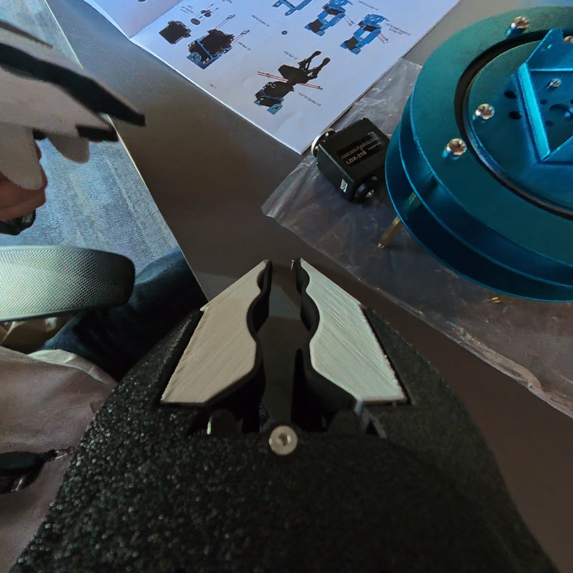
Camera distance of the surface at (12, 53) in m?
Close to 0.123 m.
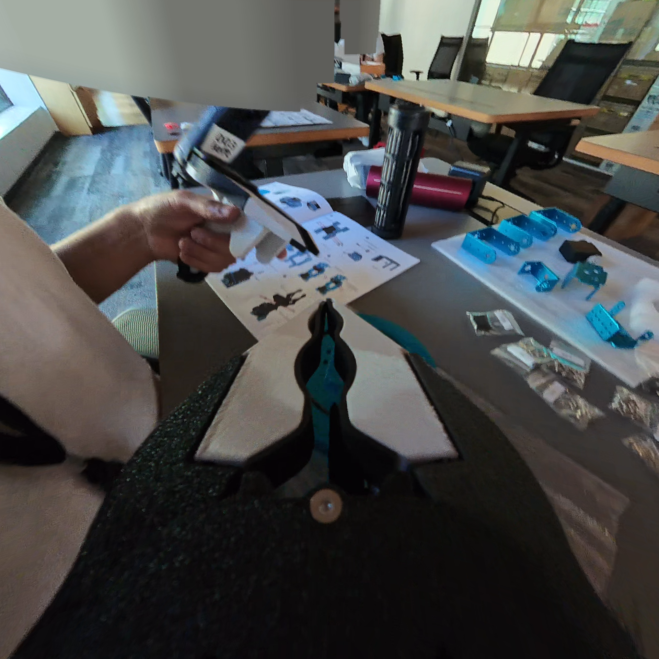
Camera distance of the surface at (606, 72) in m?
Close to 1.674 m.
